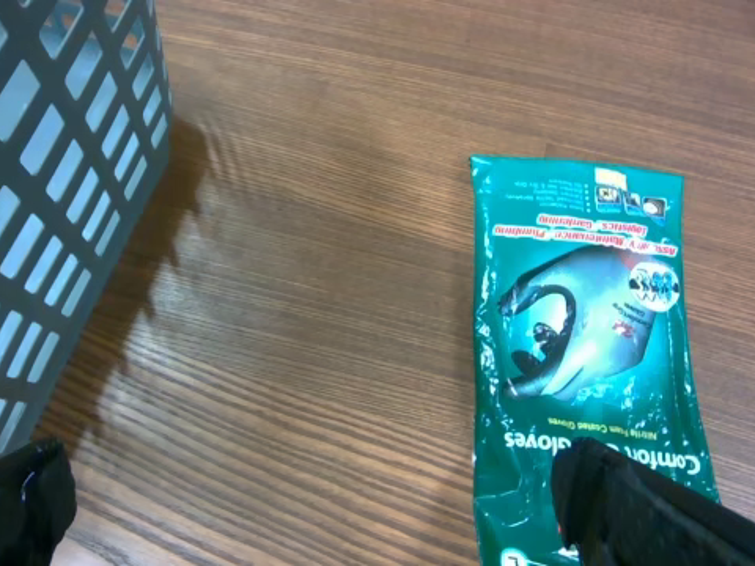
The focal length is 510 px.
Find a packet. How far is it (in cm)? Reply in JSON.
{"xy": [579, 315], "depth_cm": 30.4}
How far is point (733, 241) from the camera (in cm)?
34.0
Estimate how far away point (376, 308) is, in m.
0.32
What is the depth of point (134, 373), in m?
0.31
